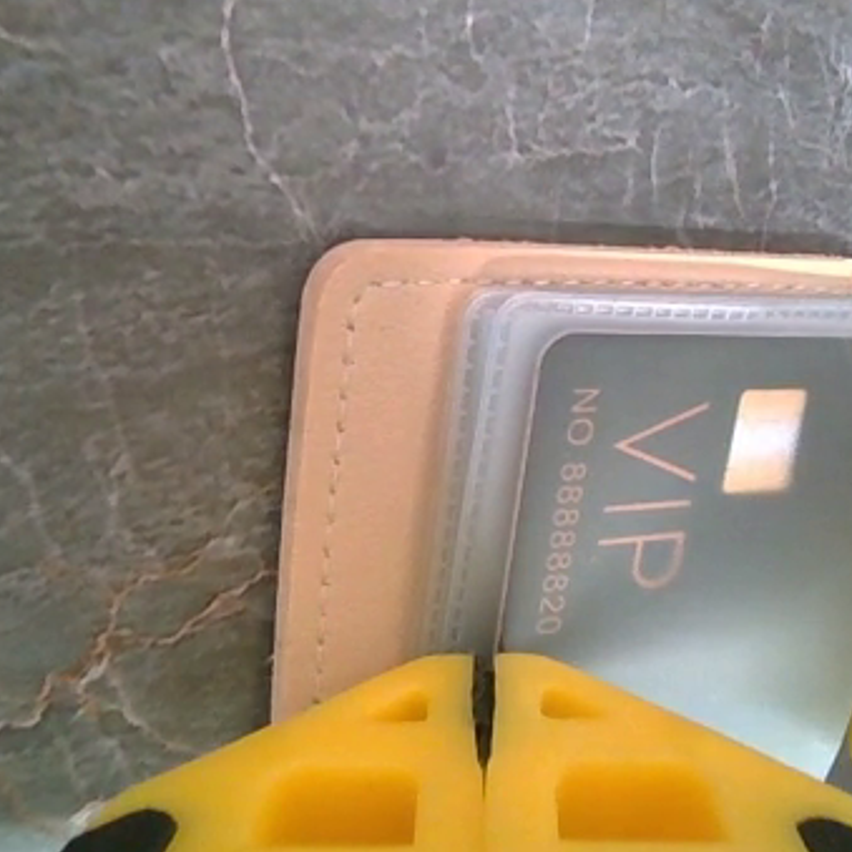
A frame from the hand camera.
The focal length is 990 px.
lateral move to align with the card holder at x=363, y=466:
11 millimeters left
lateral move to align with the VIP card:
27 millimeters right
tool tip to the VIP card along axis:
17 millimeters
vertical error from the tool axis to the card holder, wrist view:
24 millimeters up
